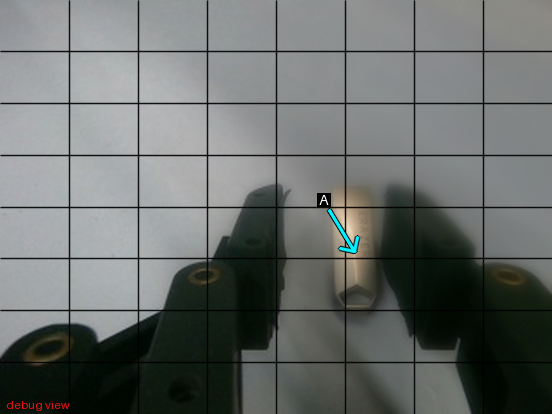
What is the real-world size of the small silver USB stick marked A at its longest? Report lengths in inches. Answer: 1.3
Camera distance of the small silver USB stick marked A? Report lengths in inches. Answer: 4.1
